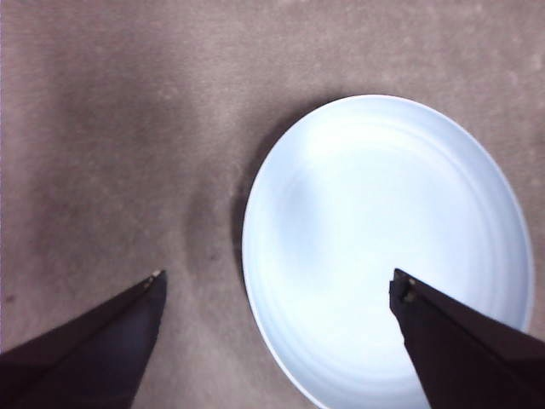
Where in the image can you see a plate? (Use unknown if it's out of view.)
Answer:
(383, 247)
